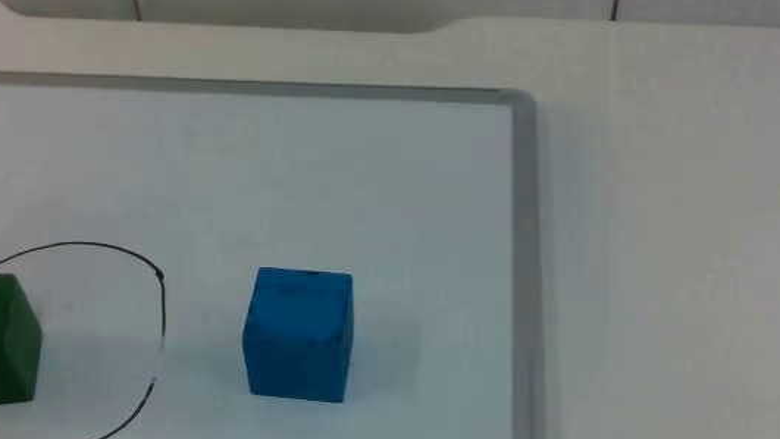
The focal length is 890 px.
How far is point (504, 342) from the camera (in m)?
0.494
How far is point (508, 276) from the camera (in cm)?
52.6
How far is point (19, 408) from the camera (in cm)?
48.0
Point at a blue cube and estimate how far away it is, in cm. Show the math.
Location: (298, 320)
Edge pixels: (291, 397), (304, 272)
Size in pixels = √((304 - 291)² + (397 - 272)²) = 126 px
Physical size ≈ 6.6 cm
Depth = focal length · physical size / size in pixels = 890 · 6.6 / 126 = 46.6 cm
